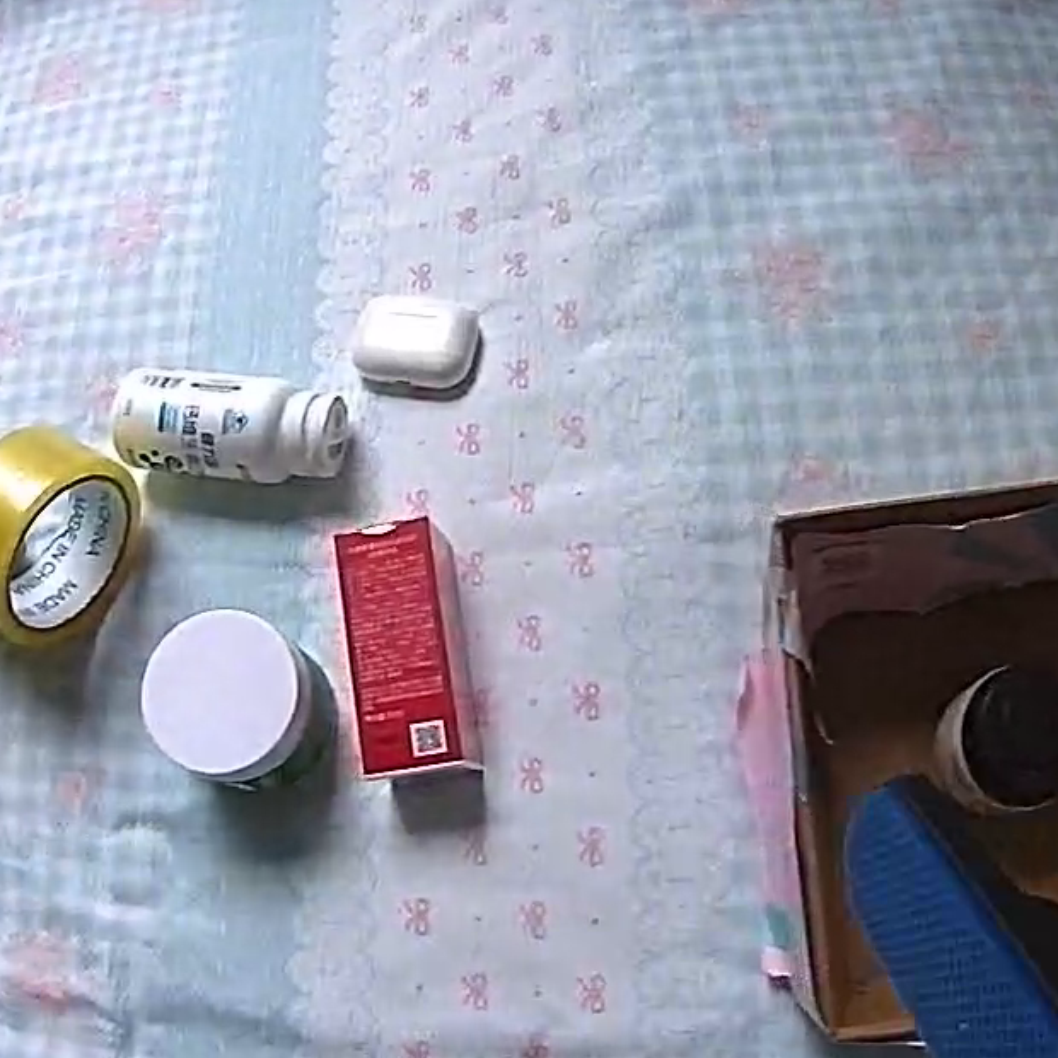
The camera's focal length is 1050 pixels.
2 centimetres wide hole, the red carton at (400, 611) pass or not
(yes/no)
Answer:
no
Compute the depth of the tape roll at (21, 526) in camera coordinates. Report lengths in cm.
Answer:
42.8 centimetres
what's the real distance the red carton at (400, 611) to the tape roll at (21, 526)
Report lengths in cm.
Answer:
16.5 centimetres
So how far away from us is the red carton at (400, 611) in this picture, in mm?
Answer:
423 millimetres
